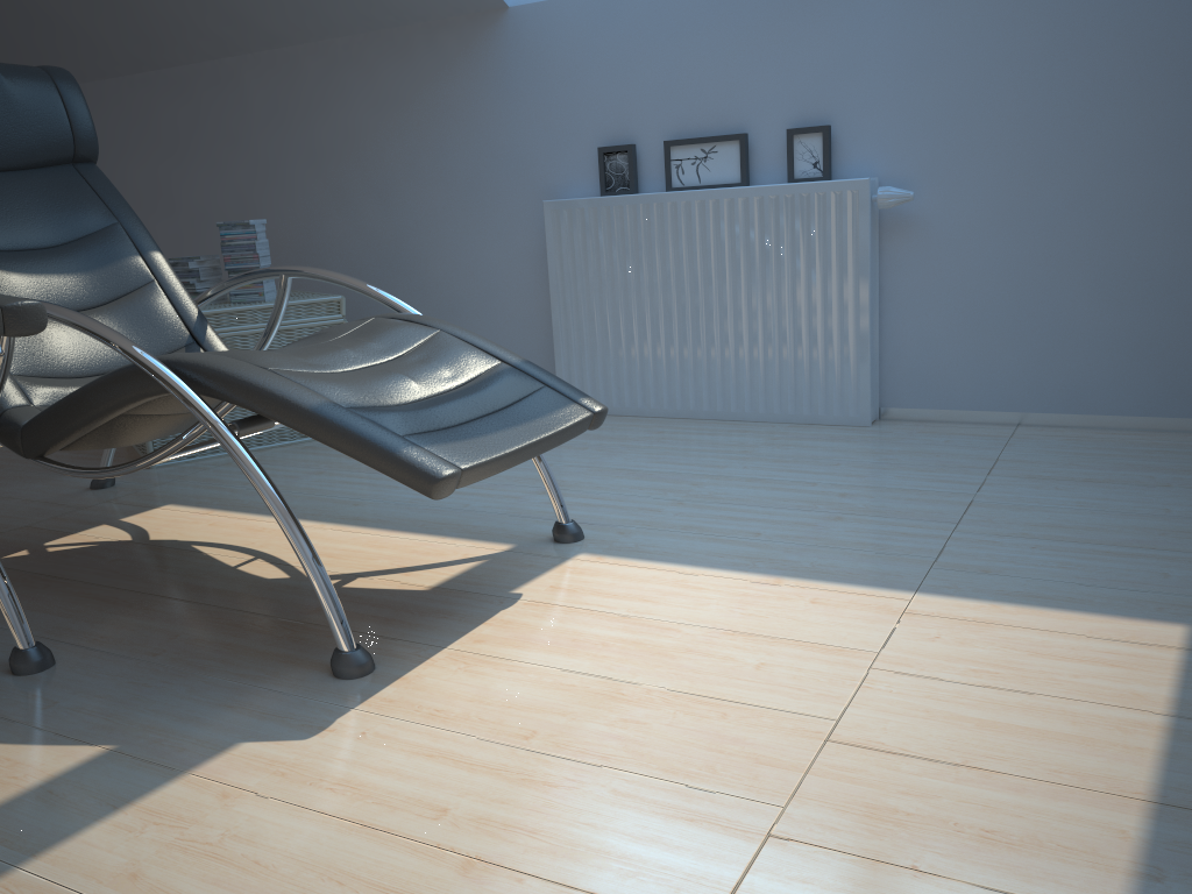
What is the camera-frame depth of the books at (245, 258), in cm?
377.9
